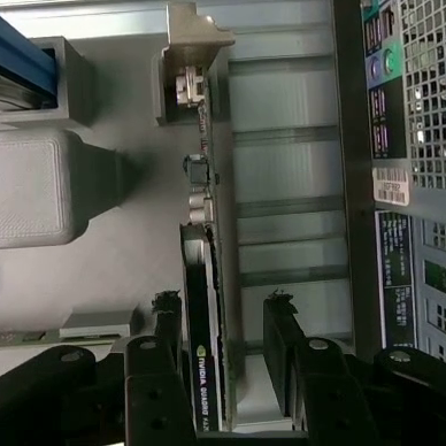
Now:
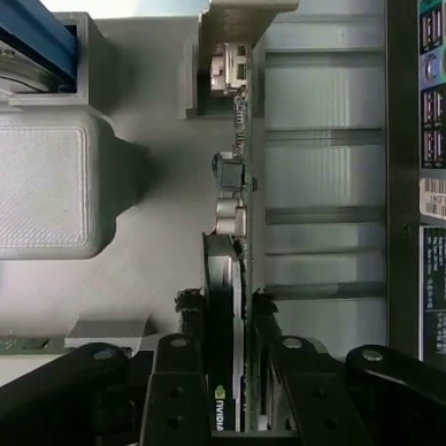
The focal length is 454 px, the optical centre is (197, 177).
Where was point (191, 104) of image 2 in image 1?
[160, 113]
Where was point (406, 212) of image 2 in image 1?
[362, 199]
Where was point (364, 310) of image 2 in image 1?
[332, 291]
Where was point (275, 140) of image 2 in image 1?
[242, 141]
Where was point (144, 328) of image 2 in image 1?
[131, 317]
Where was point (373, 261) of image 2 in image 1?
[336, 245]
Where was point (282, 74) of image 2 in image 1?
[245, 80]
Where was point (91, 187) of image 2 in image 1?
[63, 187]
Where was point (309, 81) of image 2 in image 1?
[270, 85]
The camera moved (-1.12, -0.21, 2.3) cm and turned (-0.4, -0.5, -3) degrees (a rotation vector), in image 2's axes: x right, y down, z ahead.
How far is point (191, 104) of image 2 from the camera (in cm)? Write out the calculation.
In image 1: (160, 113)
Lens distortion: small
Corrected for the turn = (160, 113) rotated by (0.4, 0.5, 3) degrees = (167, 108)
Parallax in x = 167 − 191 = -24 px
Pixels from centre = 167 − 197 = -30 px
Depth = (focal length × move right − pixels from centre × move ahead) ÷ parallax = (454 × (-1.12) − (-30) × 2.3) ÷ (-24) = (-508.48 − (-69)) ÷ (-24) = -439.48 ÷ (-24) = 18.3 cm
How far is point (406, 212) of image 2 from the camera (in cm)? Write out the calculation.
In image 1: (362, 199)
Lens distortion: small
Corrected for the turn = (362, 199) rotated by (0.4, 0.5, 3) degrees = (365, 205)
Parallax in x = 365 − 406 = -41 px
Pixels from centre = 365 − 197 = 168 px
Depth = (focal length × move right − pixels from centre × move ahead) ÷ parallax = (454 × (-1.12) − 168 × 2.3) ÷ (-41) = (-508.48 − 386.4) ÷ (-41) = -894.88 ÷ (-41) = 21.8 cm
